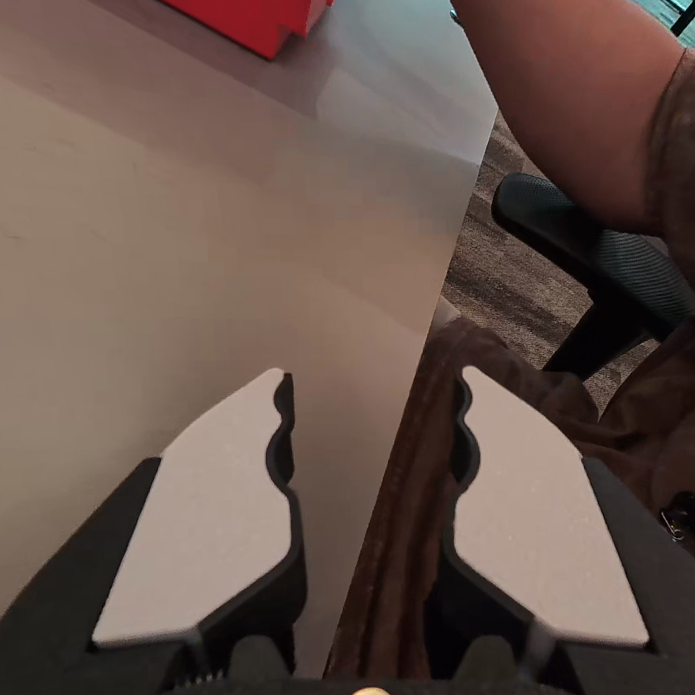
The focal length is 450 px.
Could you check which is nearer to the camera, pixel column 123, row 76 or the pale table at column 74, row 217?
pale table at column 74, row 217
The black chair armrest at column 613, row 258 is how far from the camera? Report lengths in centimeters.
35.4
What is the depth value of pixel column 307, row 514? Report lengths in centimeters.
17.5
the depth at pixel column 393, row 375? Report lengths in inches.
9.0
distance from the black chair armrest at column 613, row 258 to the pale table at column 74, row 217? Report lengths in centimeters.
35.8
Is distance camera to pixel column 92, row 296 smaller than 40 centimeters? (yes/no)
yes
